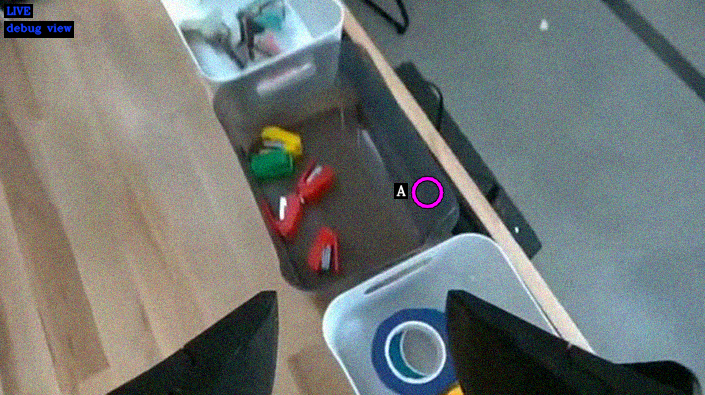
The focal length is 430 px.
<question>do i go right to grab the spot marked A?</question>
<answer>Yes.</answer>
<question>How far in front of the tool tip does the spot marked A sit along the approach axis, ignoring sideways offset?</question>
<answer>About 0.259 m along the axis.</answer>
